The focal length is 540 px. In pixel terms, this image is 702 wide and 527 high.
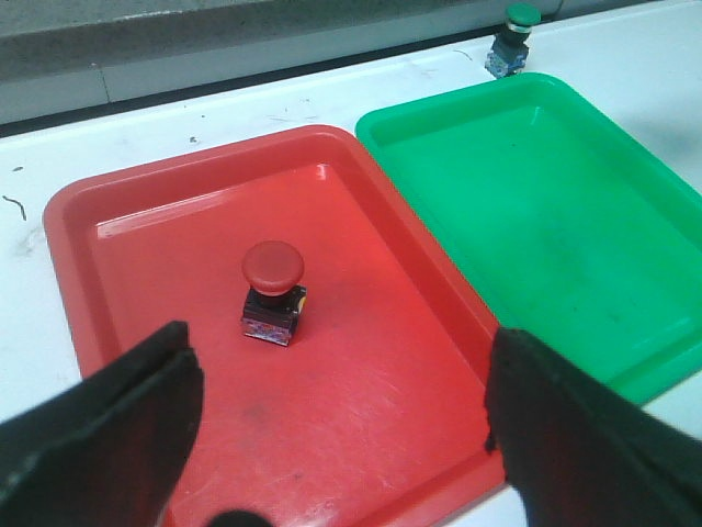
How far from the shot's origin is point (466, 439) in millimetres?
351

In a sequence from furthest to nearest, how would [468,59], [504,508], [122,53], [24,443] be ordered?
[468,59], [122,53], [504,508], [24,443]

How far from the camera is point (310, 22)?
1.795ft

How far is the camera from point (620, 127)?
553 mm

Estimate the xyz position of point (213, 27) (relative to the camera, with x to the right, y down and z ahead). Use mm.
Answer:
(-127, -194, 498)

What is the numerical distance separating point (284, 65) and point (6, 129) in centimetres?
27.1

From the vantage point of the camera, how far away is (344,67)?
61.5 cm

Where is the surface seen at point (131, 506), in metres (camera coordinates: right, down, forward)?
(-0.034, 0.041, 0.084)

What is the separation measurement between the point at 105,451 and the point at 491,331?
12.86 inches

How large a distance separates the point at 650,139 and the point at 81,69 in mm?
568

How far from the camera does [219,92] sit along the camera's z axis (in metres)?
0.561

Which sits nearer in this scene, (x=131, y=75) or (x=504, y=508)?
(x=504, y=508)

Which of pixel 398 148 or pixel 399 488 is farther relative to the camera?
pixel 398 148

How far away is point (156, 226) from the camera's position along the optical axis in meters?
0.434

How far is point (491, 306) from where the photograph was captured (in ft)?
1.289

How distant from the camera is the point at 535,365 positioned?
9.1 cm

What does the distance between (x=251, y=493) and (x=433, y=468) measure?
0.112 m

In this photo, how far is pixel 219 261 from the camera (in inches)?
16.52

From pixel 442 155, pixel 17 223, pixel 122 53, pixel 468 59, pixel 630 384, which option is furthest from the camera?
pixel 468 59

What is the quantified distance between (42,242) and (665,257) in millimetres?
516

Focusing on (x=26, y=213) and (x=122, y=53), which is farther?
(x=122, y=53)

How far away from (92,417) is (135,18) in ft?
1.513

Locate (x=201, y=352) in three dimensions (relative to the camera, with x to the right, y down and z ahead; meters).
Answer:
(-0.103, 0.078, 0.368)
